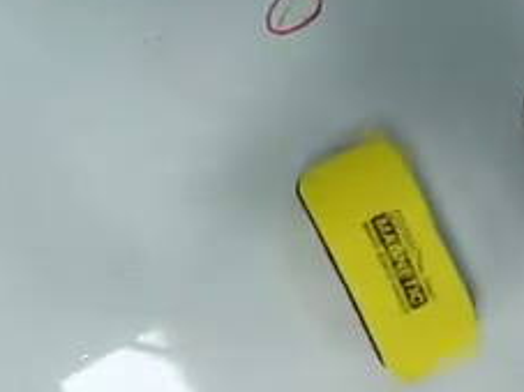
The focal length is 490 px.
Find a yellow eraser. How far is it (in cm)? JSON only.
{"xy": [363, 201], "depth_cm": 21.4}
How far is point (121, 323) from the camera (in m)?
0.24
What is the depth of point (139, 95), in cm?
23.5
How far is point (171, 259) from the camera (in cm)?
24.0
